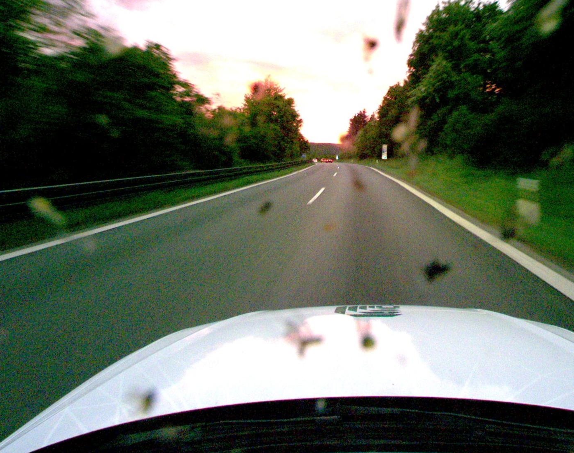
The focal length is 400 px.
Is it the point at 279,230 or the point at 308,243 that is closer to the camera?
the point at 308,243

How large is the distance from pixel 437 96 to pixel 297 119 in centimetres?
2634

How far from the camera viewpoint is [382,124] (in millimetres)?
71902

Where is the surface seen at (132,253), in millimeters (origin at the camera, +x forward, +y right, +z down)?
(7279, -2435, 370)

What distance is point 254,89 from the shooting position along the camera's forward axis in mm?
74460

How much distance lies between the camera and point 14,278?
6.22 m

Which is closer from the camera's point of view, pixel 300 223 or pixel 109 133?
pixel 300 223

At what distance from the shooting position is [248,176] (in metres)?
24.2

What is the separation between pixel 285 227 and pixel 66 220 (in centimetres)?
469

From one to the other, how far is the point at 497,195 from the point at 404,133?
48.8 m

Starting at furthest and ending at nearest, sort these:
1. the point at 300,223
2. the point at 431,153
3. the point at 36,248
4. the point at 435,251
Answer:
the point at 431,153 > the point at 300,223 > the point at 36,248 > the point at 435,251

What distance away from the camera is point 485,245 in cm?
628

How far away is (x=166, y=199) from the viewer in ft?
45.7

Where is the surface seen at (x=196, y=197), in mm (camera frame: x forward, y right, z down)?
(16100, -3306, -1159)

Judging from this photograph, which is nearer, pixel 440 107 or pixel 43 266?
pixel 43 266

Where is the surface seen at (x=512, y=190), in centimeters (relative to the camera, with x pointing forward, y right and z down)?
(978, 599, -87)

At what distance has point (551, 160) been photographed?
39.8 ft

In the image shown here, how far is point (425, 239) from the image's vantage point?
6989 millimetres

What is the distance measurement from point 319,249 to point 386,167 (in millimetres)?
34150

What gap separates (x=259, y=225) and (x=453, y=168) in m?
15.0

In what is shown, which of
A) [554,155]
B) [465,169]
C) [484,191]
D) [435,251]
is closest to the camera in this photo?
[435,251]

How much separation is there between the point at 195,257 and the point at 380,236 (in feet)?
10.6

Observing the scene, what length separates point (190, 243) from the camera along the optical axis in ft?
25.5
